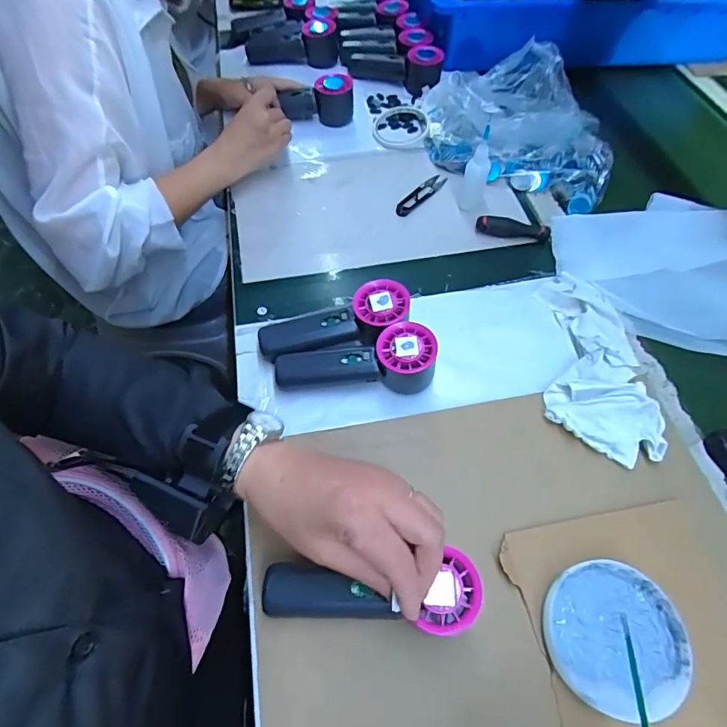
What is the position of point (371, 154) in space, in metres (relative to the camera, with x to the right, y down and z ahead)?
(0.012, -0.310, 0.663)

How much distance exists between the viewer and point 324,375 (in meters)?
0.43

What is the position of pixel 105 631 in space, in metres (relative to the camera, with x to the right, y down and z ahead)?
(-0.123, 0.127, 0.213)

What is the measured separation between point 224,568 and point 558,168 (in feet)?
2.14

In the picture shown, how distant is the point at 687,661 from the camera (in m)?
0.32

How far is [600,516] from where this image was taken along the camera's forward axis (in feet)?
1.29

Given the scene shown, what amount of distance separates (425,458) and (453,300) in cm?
19.7

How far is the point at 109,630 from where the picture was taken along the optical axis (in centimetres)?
21.6

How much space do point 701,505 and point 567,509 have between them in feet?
0.39

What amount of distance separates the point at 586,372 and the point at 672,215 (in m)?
0.27

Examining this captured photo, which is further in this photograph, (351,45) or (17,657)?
(351,45)

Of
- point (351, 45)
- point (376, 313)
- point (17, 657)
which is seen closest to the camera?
point (17, 657)

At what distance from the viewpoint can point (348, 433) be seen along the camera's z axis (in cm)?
42.7

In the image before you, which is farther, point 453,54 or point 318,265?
point 453,54

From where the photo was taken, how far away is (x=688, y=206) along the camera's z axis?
1.846 feet

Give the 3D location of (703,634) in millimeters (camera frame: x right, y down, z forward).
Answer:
(262, 209, 345)

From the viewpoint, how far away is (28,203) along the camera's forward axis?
56.3 cm

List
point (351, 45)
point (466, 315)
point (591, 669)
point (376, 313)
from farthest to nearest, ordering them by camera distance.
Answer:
point (351, 45) > point (466, 315) > point (376, 313) > point (591, 669)

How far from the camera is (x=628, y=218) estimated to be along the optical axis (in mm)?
554

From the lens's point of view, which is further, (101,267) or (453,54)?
(453,54)

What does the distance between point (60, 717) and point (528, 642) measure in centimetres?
30.4

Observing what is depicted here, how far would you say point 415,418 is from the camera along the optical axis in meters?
0.44

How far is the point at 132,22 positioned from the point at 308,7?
43.8 cm
